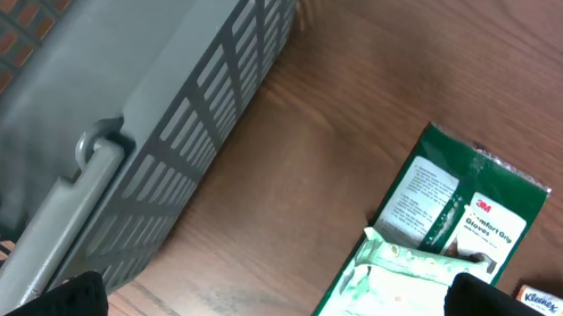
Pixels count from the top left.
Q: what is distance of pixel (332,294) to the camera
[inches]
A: Somewhere near 14.6 in.
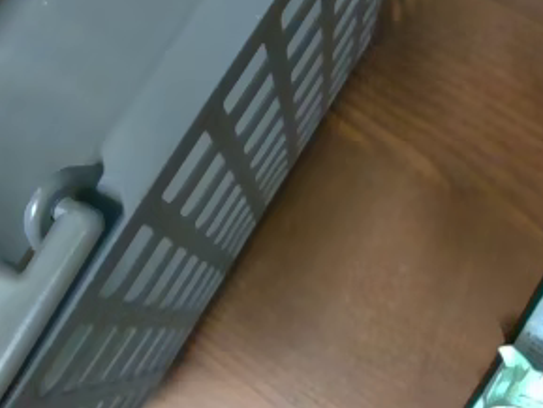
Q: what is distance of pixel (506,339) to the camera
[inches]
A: Somewhere near 14.6 in.
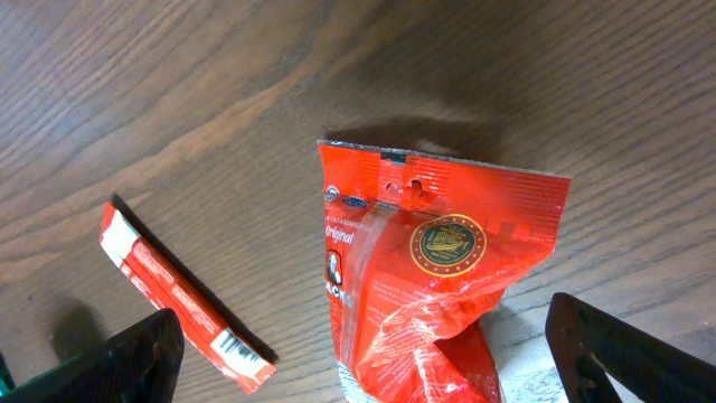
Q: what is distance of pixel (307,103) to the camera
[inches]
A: Somewhere near 7.7 in.
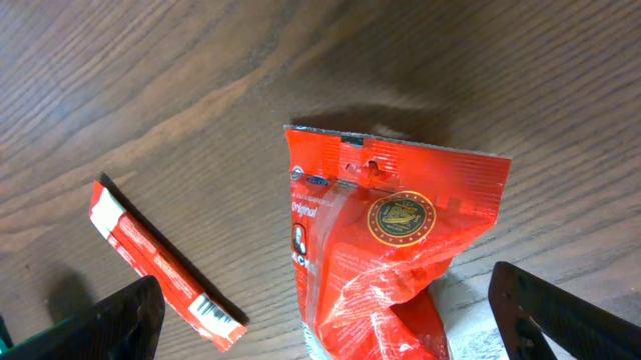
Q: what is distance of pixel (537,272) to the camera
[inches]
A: Somewhere near 6.6 in.
